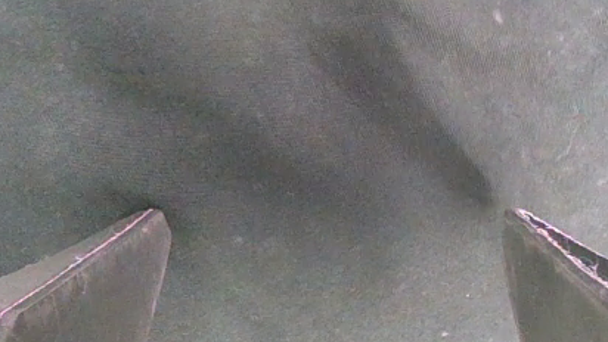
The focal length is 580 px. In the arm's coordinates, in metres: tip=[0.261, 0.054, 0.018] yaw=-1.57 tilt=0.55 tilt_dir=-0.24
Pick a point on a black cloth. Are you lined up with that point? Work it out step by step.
Black cloth: at (329, 15)
Where the gripper would land: (328, 207)
Gap right in the picture ≈ 0.001 m
Gap up in the picture ≈ 0.052 m
Picture right, in the arm's axes = (cos(yaw), sin(yaw)) = (cos(-1.57), sin(-1.57)) = (0.001, -1.000)
Picture up, in the arm's axes = (-sin(yaw), cos(yaw)) = (1.000, 0.001)
Move = gap right · picture right + gap up · picture up = 0.001 · (0.001, -1.000) + 0.052 · (1.000, 0.001) = (0.052, -0.001) m
New position = tip + move = (0.261, 0.054) + (0.052, -0.001) = (0.313, 0.053) m
Distance to move = √(0.052² + (-0.001)²) = 0.052 m
Lined up (within 0.02 m)? 0.052 ≥ 0.02, so no
